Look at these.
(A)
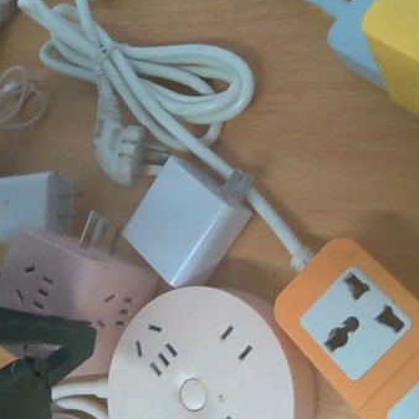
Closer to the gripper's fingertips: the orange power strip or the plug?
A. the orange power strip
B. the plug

A. the orange power strip

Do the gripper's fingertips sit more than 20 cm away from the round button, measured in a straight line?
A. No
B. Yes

A. No

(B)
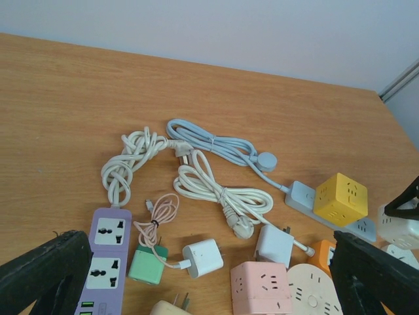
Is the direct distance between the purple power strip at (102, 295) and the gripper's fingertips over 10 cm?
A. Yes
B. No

A. Yes

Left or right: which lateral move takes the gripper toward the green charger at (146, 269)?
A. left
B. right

A. left

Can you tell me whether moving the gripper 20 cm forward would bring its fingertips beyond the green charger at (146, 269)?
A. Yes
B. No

A. Yes

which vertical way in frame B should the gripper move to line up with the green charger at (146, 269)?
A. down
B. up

A. down

